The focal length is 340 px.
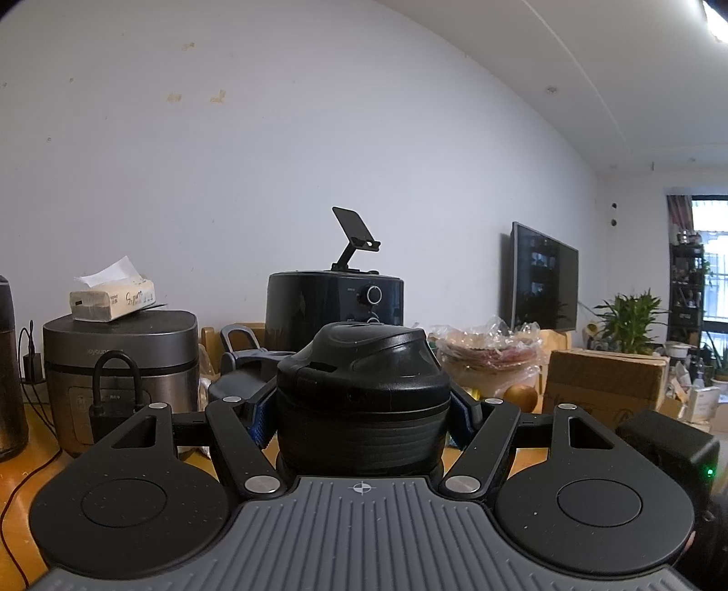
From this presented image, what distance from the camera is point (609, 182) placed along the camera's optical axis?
2579 mm

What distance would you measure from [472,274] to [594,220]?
2.018 m

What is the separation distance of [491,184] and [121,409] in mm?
1696

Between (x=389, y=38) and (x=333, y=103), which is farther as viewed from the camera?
(x=389, y=38)

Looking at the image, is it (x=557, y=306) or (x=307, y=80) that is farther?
(x=557, y=306)

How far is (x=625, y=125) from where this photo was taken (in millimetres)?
1680

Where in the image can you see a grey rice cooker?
(121, 364)

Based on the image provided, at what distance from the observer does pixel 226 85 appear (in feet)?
2.665

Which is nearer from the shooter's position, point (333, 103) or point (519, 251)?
point (333, 103)

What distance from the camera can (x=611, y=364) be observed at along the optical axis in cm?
46.3

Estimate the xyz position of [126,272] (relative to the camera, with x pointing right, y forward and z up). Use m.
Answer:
(-0.369, 0.432, 0.054)

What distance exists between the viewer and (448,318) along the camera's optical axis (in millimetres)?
1401

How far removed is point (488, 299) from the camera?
1.559m

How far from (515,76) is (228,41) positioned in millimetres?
1624

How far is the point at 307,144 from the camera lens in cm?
98.9

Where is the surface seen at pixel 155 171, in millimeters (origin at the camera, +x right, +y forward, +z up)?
(-563, 739, 368)

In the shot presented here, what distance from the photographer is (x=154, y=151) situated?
2.388 ft

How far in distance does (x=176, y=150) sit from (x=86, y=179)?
27.5 centimetres
